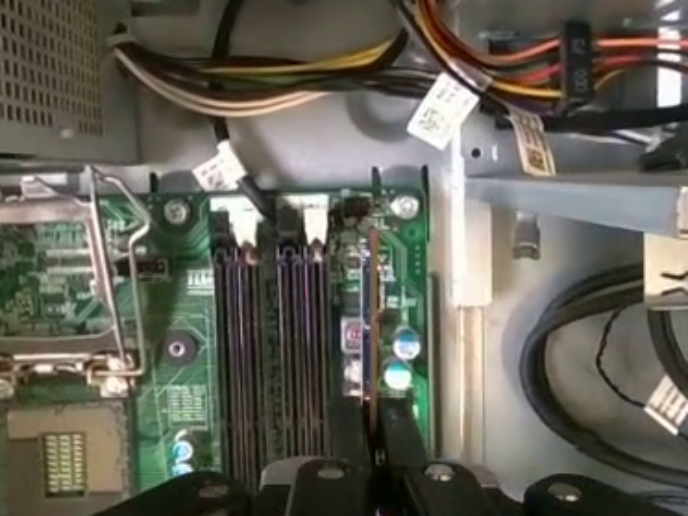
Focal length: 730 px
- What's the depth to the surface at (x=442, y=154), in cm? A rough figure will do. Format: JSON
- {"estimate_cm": 24}
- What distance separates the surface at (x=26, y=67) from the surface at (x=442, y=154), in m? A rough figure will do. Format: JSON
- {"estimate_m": 0.14}
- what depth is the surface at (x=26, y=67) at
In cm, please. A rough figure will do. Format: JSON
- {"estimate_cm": 14}
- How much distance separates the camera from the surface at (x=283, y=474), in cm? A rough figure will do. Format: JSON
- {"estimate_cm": 13}
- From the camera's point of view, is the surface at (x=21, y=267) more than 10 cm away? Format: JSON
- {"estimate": true}
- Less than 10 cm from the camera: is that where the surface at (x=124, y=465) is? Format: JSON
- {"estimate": false}
